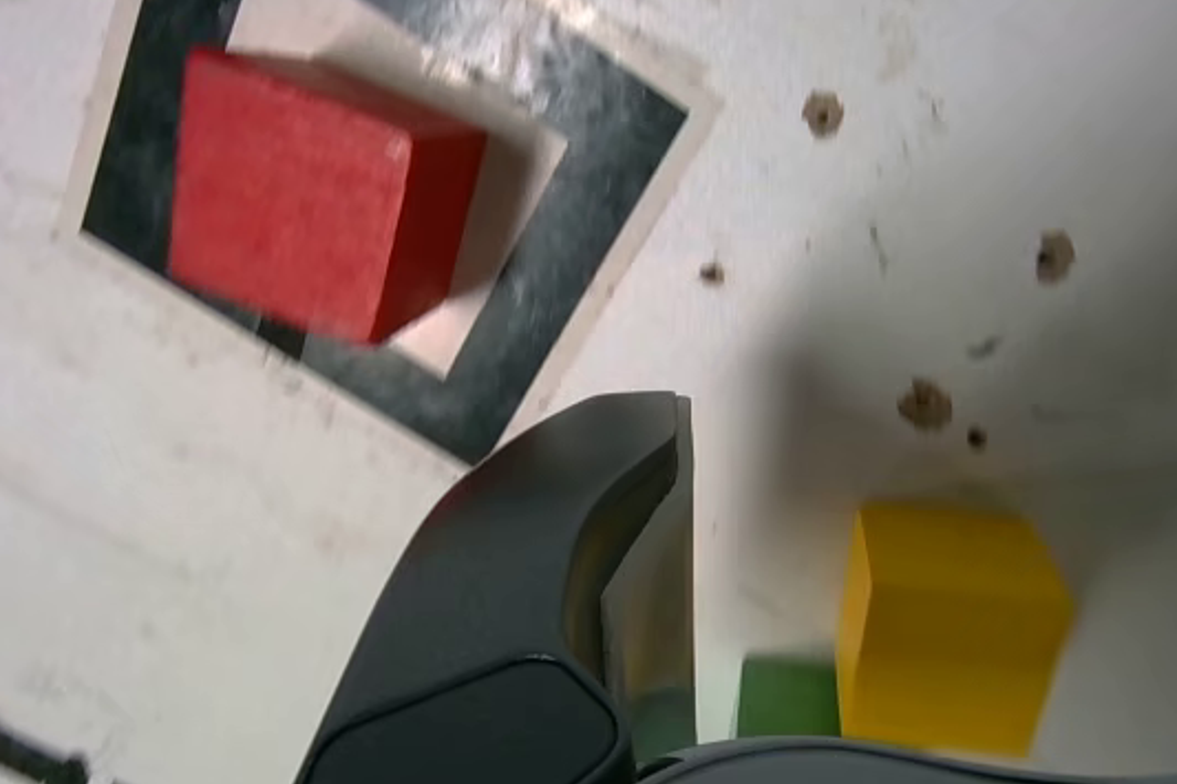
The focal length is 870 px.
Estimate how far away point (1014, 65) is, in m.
0.16
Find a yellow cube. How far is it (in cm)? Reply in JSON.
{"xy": [950, 621], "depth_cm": 17.6}
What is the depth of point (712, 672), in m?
0.23
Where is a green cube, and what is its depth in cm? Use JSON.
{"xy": [791, 692], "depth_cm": 22.5}
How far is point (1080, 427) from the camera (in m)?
0.19
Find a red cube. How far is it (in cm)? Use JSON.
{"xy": [294, 191], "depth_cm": 15.4}
